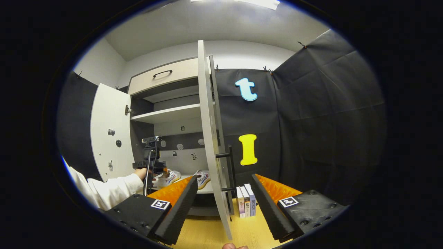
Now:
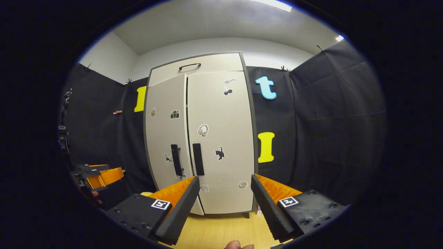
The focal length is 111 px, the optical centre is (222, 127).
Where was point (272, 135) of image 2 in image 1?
[254, 136]
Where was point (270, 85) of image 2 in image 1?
[251, 87]
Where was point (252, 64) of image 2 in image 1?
[233, 66]
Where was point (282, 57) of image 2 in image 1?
[265, 57]
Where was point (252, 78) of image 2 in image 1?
[232, 81]
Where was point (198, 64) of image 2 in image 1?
[170, 71]
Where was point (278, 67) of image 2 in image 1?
[260, 68]
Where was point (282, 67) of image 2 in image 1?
[264, 68]
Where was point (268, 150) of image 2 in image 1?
[251, 152]
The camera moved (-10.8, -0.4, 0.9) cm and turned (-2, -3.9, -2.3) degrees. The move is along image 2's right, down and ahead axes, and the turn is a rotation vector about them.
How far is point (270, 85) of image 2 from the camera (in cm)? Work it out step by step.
Same point in image 1: (251, 87)
Lens distortion: too large to triangulate
Depth ≈ 98.4 cm
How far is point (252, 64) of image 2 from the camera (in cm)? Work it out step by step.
Same point in image 1: (233, 66)
Lens distortion: too large to triangulate
Depth ≈ 103.8 cm
